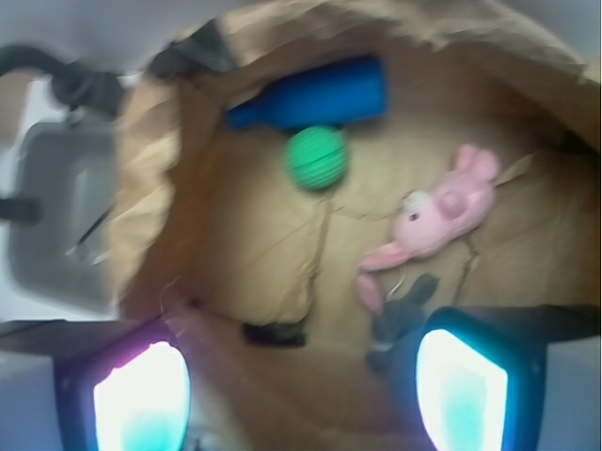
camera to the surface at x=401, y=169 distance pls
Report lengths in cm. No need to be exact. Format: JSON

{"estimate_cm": 24}

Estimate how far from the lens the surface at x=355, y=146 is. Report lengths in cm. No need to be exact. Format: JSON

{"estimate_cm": 25}

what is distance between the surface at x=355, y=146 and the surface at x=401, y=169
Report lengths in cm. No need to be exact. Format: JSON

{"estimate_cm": 4}

